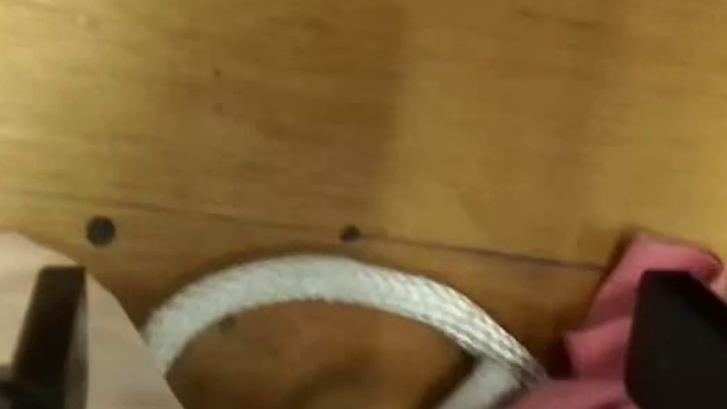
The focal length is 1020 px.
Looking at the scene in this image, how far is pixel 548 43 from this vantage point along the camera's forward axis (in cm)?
33.8

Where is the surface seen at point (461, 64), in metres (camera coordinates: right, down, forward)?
(0.030, -0.044, 0.330)

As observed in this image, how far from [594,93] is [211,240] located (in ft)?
0.434

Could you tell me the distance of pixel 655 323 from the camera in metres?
0.164

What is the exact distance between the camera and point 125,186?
0.980 feet

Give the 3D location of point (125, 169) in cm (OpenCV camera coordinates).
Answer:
(-7.1, -1.0, 29.8)

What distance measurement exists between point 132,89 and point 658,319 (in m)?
0.181

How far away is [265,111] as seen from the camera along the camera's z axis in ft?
1.019

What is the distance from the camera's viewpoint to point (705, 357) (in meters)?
0.150

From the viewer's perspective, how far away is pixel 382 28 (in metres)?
0.320

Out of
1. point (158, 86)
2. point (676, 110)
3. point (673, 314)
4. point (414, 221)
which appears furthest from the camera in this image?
point (676, 110)

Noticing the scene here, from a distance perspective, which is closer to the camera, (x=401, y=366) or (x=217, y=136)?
(x=217, y=136)

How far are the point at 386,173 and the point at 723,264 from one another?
11.9 cm

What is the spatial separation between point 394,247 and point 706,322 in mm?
181

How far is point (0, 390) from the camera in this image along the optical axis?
0.366 ft

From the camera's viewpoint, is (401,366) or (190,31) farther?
(401,366)

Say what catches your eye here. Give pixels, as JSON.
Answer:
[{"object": "rope", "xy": [314, 280]}]

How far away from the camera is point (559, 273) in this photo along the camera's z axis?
1.136 feet
